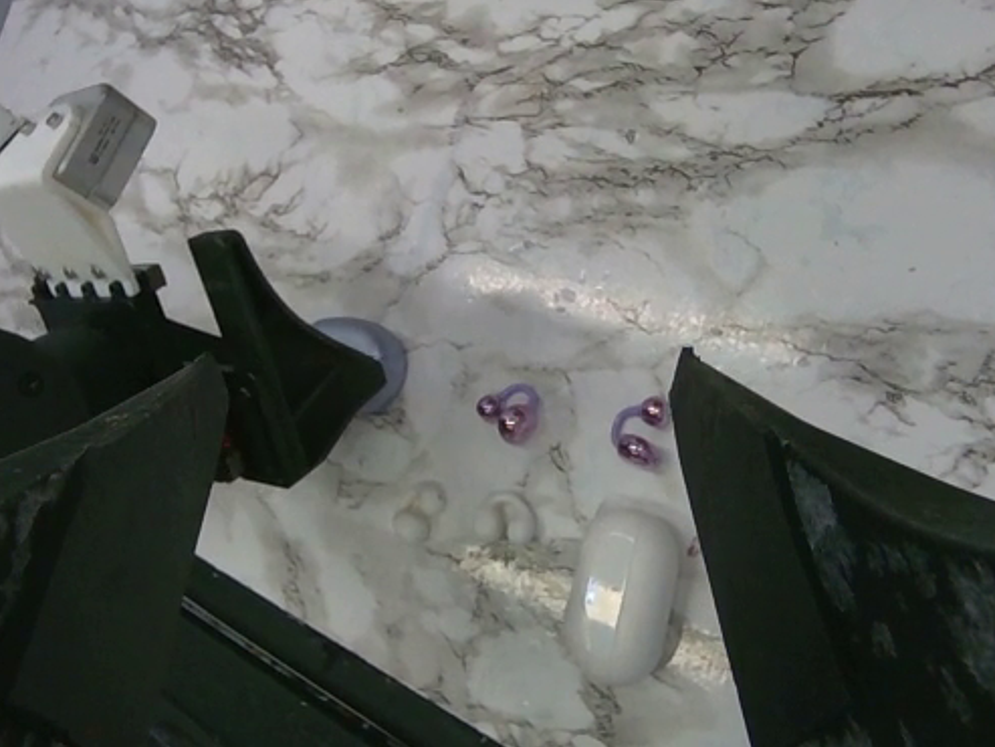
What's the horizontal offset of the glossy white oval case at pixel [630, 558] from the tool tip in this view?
right: 6.5 cm

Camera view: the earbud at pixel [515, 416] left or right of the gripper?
right

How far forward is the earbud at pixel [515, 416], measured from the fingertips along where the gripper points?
9.9 cm

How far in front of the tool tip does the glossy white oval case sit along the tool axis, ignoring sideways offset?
3.2 cm

